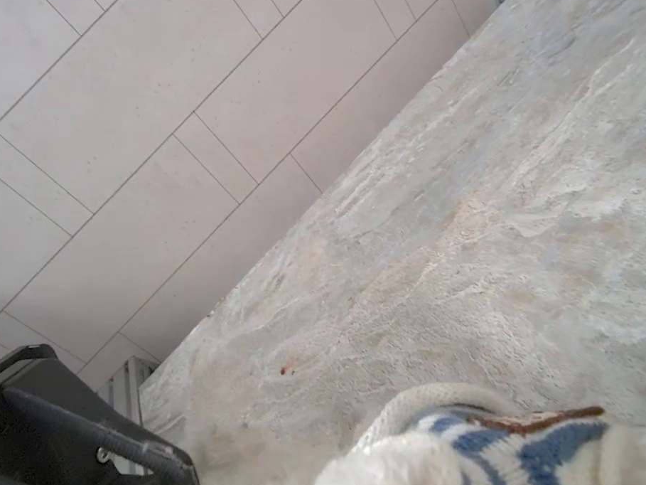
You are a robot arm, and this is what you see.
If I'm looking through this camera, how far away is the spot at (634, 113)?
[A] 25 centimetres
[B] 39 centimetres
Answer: [B]
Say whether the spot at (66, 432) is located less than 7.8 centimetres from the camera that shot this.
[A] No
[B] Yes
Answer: [A]
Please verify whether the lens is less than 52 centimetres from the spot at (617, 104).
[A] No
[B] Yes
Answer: [B]
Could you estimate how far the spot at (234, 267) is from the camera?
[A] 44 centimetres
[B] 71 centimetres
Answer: [B]
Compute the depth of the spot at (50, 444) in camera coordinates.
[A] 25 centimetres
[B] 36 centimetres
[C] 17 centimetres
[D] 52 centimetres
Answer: [C]
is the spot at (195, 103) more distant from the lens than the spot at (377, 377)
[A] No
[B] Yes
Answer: [B]
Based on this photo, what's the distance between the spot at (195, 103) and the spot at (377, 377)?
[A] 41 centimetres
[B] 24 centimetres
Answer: [A]
